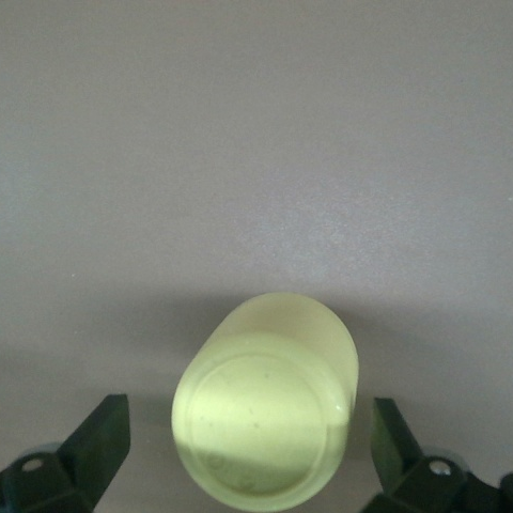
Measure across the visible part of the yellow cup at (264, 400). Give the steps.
True size ≈ 5.4 cm
Edge pixels: (180, 382), (350, 419)
Size in pixels = √((350 - 180)² + (419 - 382)²) = 174 px
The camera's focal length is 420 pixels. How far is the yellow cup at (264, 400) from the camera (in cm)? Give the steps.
Depth = focal length · true size / size in pixels = 420 · 5.4 / 174 = 13.0 cm
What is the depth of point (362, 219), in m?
0.21
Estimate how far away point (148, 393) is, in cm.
21.4
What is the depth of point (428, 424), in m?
0.20
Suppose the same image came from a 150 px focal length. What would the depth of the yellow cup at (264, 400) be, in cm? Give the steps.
Depth = focal length · true size / size in pixels = 150 · 5.4 / 174 = 4.7 cm
